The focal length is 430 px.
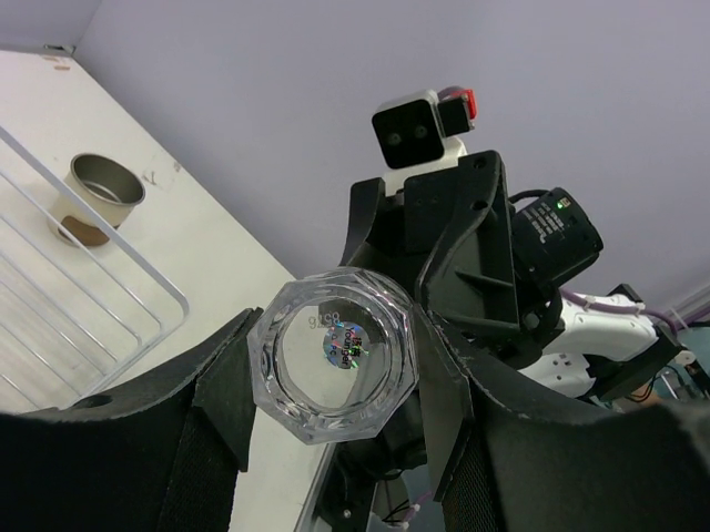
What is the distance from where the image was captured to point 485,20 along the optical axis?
2.036ft

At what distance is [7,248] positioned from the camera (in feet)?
1.385

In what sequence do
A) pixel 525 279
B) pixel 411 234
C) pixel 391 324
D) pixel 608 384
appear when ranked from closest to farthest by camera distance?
1. pixel 391 324
2. pixel 411 234
3. pixel 525 279
4. pixel 608 384

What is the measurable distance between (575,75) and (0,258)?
74.1 cm

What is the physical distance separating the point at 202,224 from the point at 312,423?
0.605m

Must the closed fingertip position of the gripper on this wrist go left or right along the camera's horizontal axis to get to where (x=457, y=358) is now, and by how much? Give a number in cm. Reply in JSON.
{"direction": "right", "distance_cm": 2.9}

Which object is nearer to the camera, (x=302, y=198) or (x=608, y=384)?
(x=608, y=384)

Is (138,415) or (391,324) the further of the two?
(391,324)

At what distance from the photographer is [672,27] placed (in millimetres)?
573

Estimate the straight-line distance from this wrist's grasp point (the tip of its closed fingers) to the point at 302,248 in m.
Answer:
0.677

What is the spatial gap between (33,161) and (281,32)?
452 mm

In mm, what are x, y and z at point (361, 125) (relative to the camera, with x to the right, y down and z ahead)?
(-2, -237, 714)

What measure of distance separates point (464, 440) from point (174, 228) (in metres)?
0.629

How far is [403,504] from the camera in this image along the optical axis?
1.921 ft

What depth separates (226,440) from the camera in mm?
105

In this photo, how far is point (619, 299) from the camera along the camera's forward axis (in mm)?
458

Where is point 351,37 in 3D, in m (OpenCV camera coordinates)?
(-0.017, -0.362, 0.668)

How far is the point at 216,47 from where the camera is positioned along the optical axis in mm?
716

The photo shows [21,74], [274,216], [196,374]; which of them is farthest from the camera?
[274,216]

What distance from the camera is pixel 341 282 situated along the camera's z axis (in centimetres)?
14.6

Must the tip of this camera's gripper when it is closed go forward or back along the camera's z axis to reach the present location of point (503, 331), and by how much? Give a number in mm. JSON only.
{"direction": "forward", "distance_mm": 61}

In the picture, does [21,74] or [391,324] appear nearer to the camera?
[391,324]

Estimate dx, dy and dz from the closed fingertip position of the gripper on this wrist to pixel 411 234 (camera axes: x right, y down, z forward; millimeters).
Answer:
(37, -45, 107)

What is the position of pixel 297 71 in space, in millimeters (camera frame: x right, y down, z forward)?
(-105, -324, 703)

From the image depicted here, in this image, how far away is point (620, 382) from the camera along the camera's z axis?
1.594 ft

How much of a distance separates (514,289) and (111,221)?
435 mm

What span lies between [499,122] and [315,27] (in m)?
0.324
